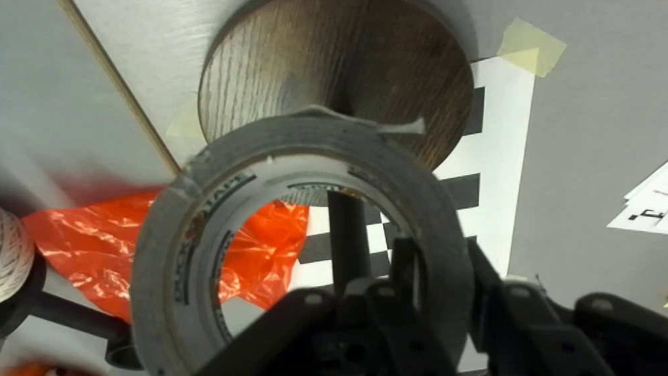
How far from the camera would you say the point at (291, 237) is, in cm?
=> 40.2 cm
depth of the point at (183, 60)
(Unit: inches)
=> 11.4 in
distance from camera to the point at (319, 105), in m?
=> 0.297 m
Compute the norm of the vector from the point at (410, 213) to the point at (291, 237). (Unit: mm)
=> 257 mm
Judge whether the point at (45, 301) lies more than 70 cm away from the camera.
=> no
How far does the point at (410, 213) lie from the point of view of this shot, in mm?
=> 153 mm
